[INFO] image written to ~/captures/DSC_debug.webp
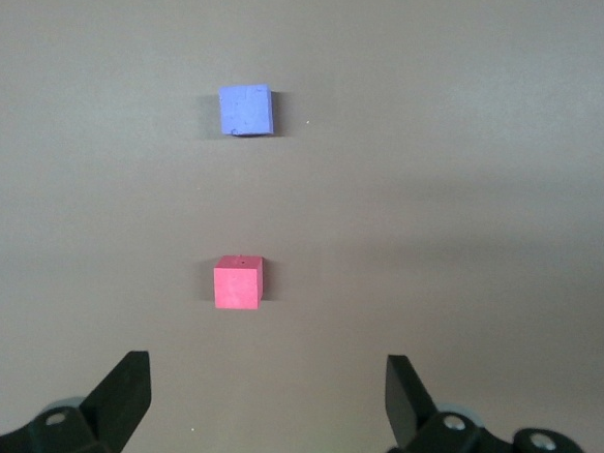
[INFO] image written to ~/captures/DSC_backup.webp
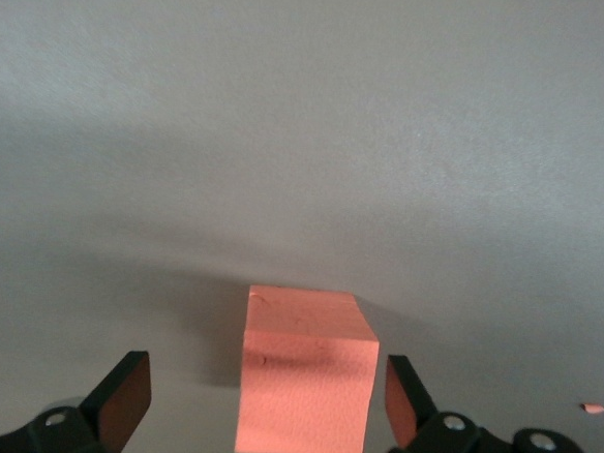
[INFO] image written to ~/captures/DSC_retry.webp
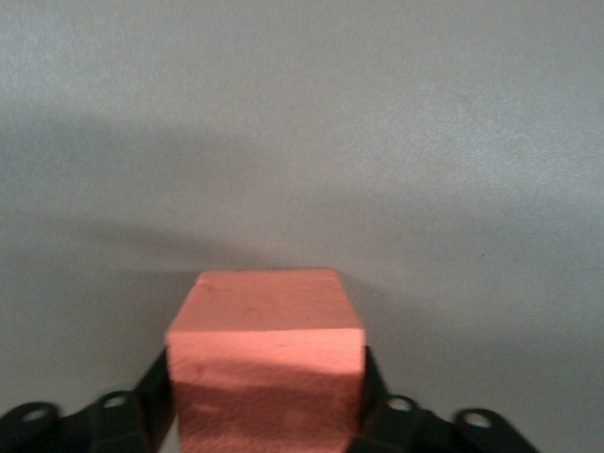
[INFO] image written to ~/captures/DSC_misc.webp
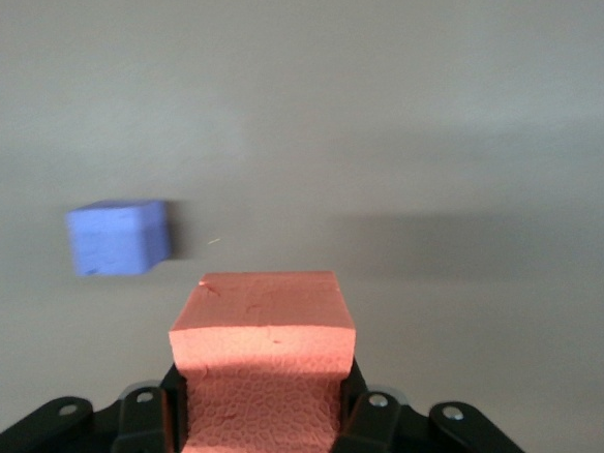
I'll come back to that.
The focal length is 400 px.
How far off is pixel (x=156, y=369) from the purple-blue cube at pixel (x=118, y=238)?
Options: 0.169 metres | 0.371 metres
0.169 metres
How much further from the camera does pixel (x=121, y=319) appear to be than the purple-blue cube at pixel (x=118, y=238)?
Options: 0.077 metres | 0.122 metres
0.077 metres
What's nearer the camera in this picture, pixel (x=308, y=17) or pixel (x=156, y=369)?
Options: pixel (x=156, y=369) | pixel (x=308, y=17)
pixel (x=308, y=17)
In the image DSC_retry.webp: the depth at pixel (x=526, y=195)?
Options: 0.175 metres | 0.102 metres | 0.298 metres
0.175 metres
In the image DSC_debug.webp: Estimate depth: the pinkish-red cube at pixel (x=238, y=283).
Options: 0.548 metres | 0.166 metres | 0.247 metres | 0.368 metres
0.548 metres
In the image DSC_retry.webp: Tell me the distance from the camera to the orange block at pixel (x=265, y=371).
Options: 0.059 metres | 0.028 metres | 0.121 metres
0.121 metres
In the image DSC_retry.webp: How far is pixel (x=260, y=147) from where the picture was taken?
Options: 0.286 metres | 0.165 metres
0.165 metres
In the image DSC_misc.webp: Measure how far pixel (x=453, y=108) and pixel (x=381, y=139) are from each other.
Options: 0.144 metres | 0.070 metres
0.070 metres
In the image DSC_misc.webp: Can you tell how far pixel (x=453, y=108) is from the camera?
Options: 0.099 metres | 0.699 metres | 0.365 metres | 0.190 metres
0.365 metres
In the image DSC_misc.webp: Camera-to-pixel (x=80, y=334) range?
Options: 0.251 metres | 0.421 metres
0.421 metres
